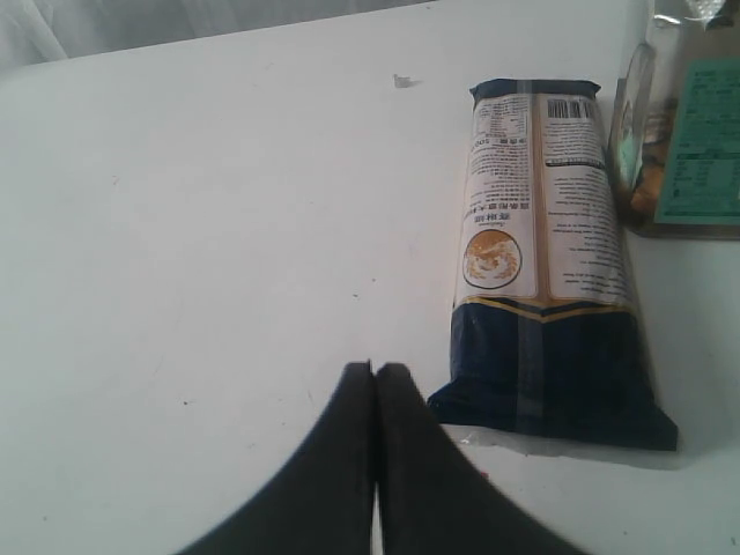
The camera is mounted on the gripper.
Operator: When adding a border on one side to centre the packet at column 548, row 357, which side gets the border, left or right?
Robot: right
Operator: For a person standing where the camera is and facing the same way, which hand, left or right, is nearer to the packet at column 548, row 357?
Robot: right
